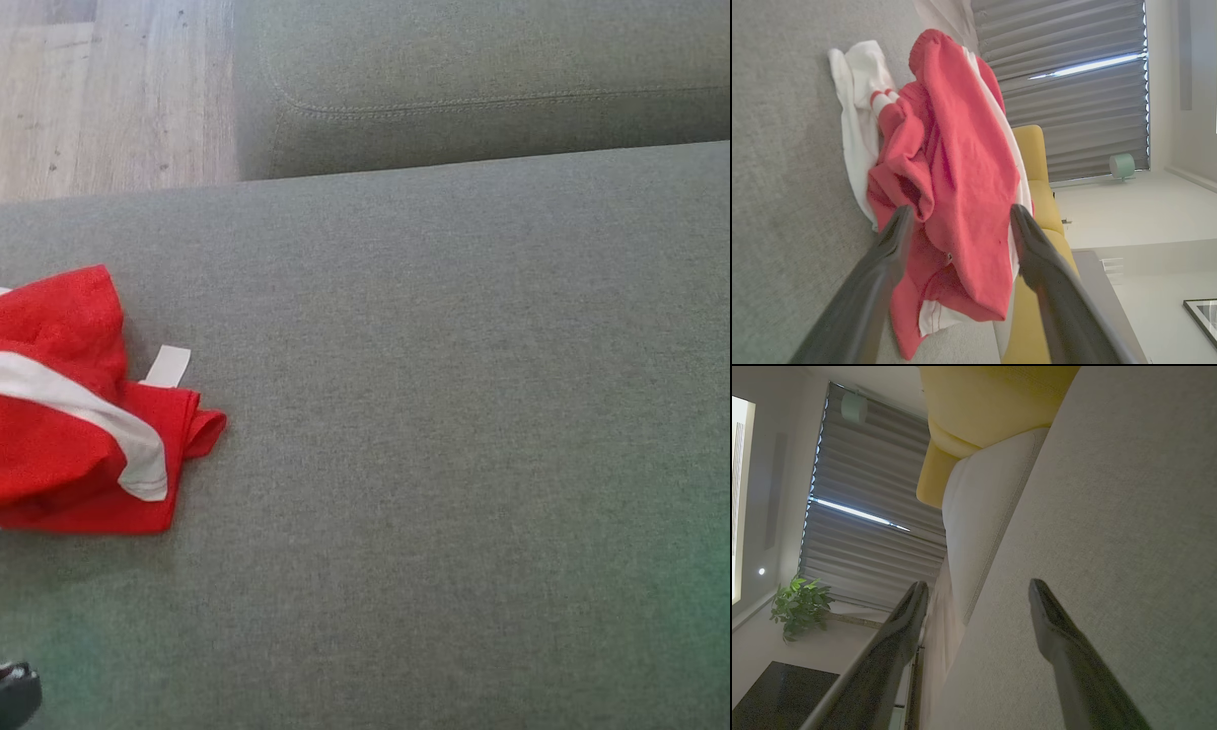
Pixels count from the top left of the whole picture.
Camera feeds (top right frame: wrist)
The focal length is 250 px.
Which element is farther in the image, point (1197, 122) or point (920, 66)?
point (1197, 122)

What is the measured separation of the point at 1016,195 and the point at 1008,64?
11.779 ft

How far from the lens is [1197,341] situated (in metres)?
1.313

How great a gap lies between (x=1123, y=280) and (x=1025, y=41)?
2959 millimetres

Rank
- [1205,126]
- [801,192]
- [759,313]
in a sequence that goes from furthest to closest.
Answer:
[1205,126] > [801,192] > [759,313]

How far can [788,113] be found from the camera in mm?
129

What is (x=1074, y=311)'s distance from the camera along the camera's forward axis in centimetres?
6.3

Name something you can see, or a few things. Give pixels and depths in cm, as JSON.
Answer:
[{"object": "red garment", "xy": [960, 166], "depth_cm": 14.1}]

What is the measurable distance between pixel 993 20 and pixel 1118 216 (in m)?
2.795

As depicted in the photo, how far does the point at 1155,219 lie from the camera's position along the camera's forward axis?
216.5 centimetres

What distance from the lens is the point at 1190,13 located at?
104.48 inches

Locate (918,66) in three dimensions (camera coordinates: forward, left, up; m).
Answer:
(0.162, 0.037, 0.075)

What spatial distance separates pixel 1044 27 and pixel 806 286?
3.789 metres

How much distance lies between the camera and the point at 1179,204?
2349mm

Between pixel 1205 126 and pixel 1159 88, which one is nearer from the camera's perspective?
pixel 1205 126

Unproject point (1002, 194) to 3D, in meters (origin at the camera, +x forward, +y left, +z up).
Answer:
(0.171, -0.019, -0.008)

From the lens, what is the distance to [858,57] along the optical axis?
0.147 meters

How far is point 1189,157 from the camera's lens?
301.0cm
